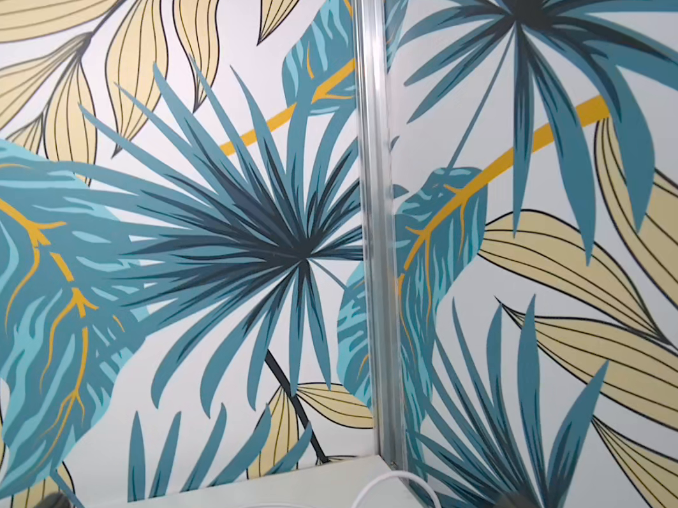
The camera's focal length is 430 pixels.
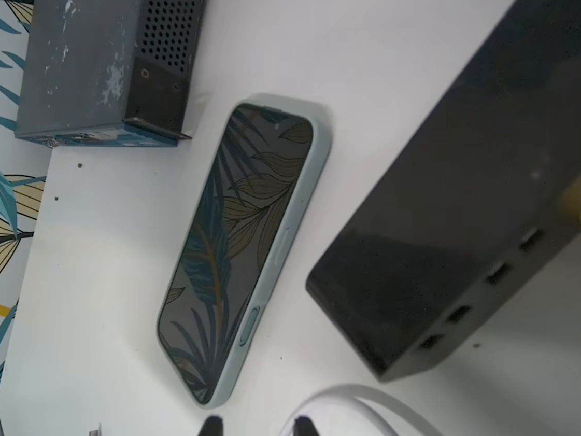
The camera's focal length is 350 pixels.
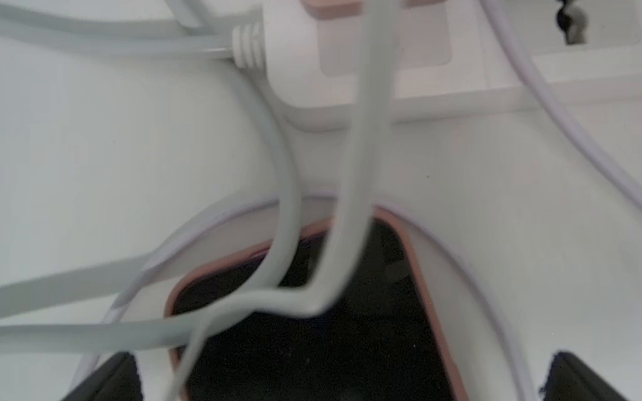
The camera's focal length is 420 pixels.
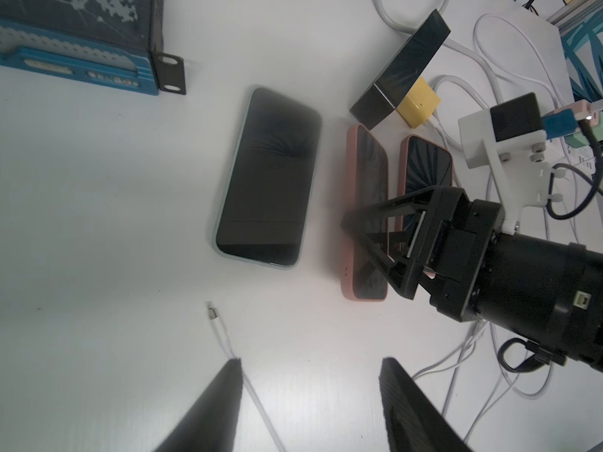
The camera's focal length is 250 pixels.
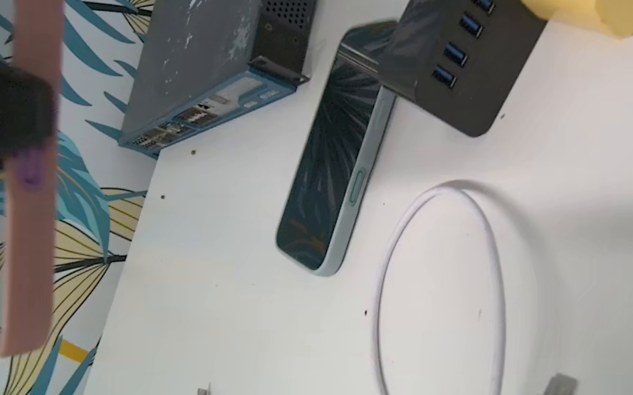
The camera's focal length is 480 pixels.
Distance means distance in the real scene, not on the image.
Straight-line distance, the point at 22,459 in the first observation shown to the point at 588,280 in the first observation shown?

24.5 in

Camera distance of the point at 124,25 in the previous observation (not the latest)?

6.5 in

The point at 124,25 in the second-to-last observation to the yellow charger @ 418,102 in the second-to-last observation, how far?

10.7 in

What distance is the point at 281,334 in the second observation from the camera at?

6.4 in

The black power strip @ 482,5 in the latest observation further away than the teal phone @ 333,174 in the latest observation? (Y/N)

N

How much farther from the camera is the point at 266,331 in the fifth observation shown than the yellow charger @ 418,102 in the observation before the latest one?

1.8 in

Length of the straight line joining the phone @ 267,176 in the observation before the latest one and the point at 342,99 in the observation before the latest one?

5.1 in

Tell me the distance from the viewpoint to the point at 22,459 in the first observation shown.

18.6 in

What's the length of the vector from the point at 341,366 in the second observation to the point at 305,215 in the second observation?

2.5 in

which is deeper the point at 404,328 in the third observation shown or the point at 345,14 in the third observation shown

the point at 404,328 in the third observation shown

